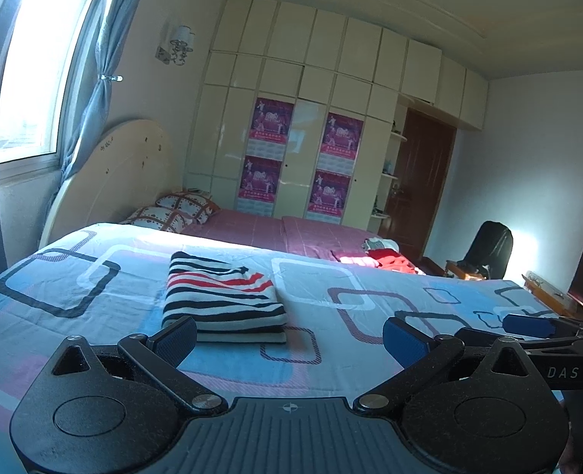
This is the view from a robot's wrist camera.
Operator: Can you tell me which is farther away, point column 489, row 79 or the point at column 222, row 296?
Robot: Point column 489, row 79
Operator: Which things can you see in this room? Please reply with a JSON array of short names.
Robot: ["bed", "striped folded cloth", "patterned pillows", "curtain", "window", "wall lamp", "tall cabinets", "posters", "door", "black chair", "red cloth", "black gripper"]
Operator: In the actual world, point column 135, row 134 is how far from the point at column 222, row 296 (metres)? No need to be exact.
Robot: About 1.4 m
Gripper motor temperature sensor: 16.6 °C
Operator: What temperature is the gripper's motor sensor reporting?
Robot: The gripper motor sensor reports 16.6 °C.
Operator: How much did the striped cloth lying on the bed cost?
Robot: Can't tell from a photo.
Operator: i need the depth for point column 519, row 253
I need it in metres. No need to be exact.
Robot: About 2.3 m
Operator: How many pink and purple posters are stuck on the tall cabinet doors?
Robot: There are four posters on the cabinet doors.
